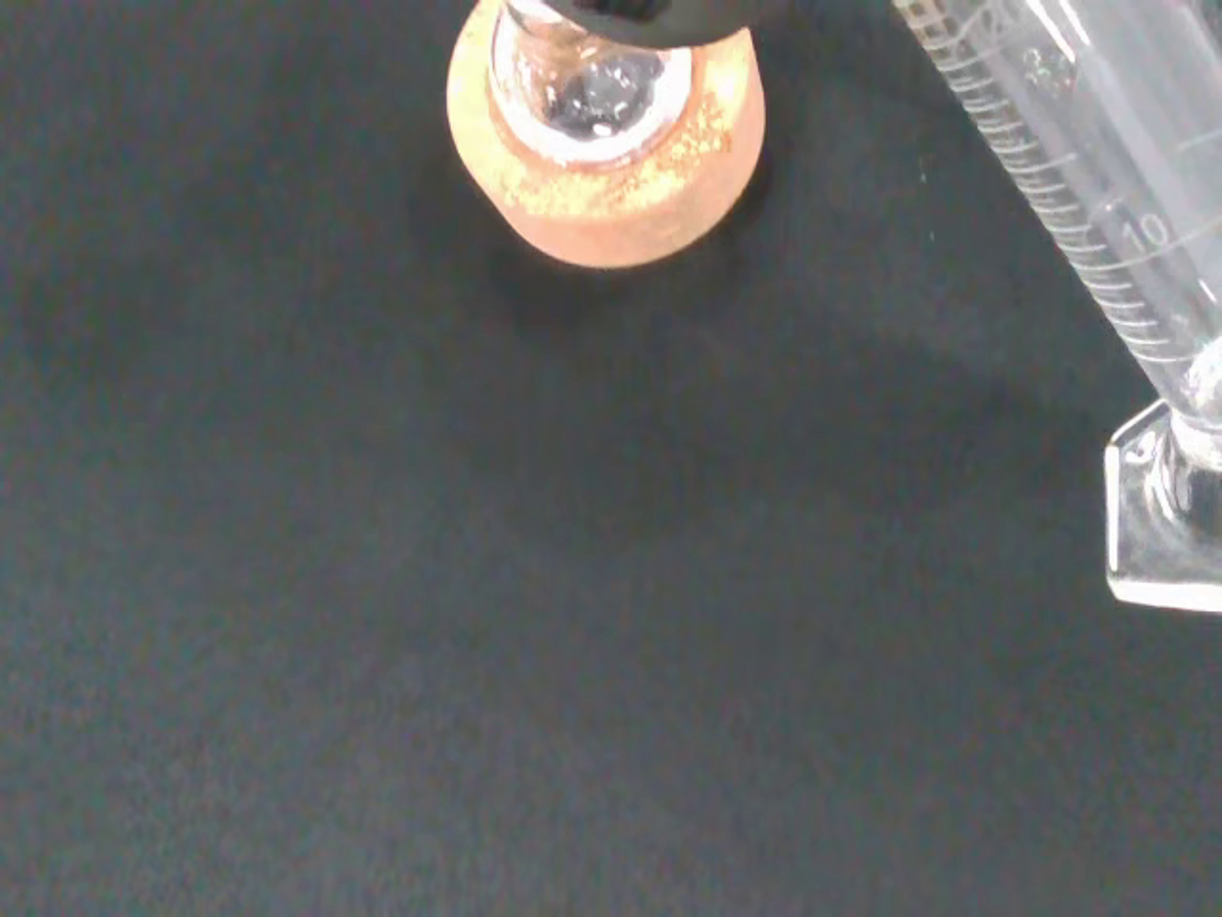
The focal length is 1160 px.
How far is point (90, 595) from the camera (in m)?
0.326
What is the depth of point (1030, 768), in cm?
26.2
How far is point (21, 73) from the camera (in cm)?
37.3
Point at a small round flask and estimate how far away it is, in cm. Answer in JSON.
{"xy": [613, 151], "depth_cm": 28.1}
